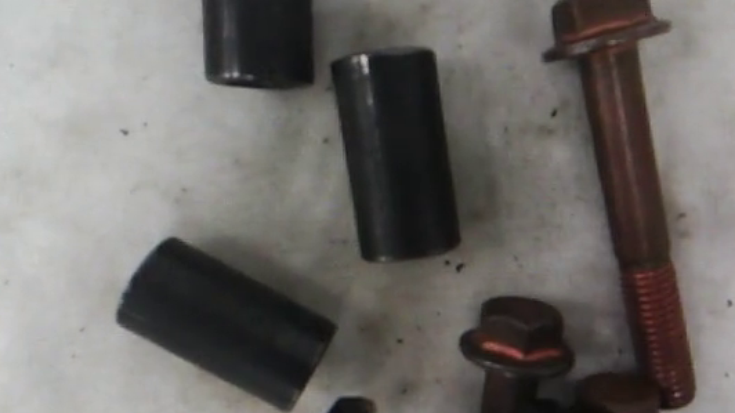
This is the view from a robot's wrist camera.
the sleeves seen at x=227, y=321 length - 0.03 meters.
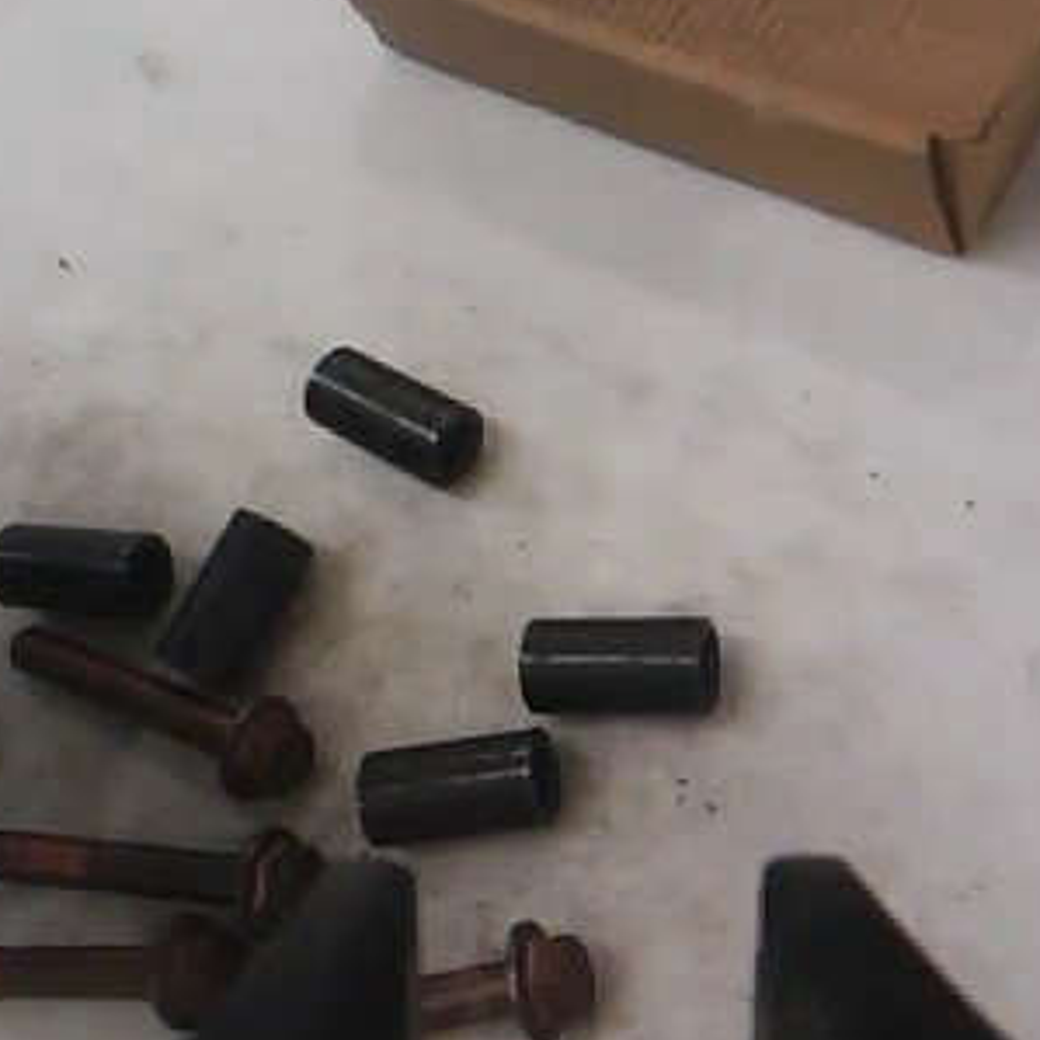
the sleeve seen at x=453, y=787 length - 0.04 meters.
